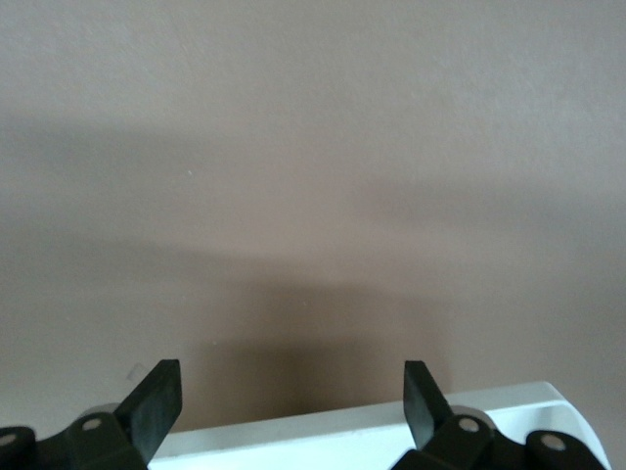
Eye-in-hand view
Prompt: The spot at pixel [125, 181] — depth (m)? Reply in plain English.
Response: The distance between the lens and the spot at pixel [125, 181] is 0.265 meters.

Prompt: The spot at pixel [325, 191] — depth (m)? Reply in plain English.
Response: The distance between the lens and the spot at pixel [325, 191] is 0.269 meters.

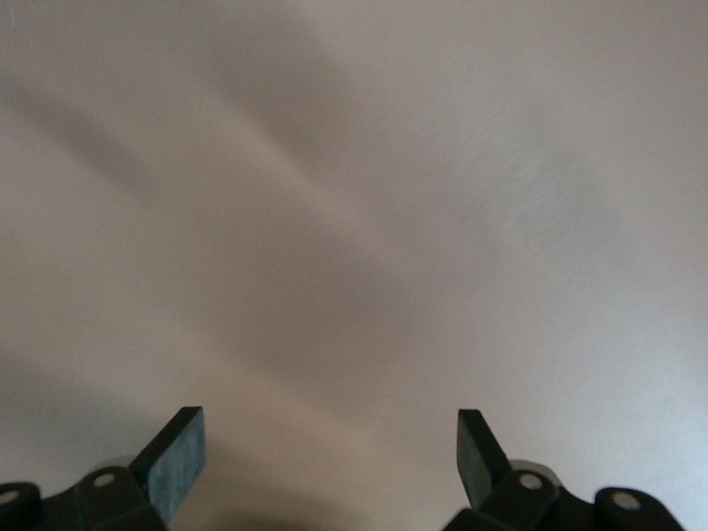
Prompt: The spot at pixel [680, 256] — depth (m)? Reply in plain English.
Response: The distance between the lens and the spot at pixel [680, 256] is 0.268 meters.

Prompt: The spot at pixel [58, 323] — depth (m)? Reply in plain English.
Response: The distance between the lens and the spot at pixel [58, 323] is 0.270 meters.

